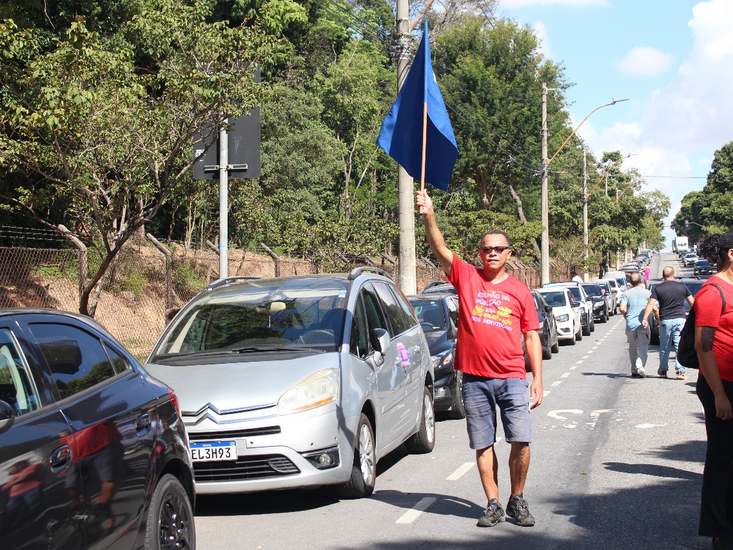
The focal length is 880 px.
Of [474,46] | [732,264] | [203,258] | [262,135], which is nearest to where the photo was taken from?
[732,264]

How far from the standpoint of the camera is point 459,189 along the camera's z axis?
48852mm

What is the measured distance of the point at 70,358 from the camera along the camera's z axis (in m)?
4.28

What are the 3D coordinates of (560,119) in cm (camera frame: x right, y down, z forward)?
(1260, -1009, 5717)

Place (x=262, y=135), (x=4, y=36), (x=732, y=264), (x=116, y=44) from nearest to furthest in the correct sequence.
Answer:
(x=732, y=264), (x=4, y=36), (x=116, y=44), (x=262, y=135)

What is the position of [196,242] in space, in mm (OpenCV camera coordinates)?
(-5528, -1051, 28541)

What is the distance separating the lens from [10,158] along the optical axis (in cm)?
1069

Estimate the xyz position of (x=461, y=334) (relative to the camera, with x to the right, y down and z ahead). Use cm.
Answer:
(67, 42, 621)

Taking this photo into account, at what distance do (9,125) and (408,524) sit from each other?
33.3 ft

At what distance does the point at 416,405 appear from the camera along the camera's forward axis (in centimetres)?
868

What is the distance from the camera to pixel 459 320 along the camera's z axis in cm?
627

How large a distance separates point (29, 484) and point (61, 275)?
632 inches

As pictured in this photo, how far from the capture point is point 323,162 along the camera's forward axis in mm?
31170

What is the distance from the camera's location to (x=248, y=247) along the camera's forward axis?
27.1m

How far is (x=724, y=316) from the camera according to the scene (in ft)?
18.5

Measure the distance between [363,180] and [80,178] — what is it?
3187cm

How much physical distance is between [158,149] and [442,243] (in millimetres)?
6851

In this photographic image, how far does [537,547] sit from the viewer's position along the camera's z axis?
5.65 m

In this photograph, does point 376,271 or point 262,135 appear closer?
point 376,271

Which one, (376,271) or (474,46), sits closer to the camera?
(376,271)

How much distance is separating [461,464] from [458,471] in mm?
366

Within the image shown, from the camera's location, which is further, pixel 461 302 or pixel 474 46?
pixel 474 46

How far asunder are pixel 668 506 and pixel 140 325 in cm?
1363
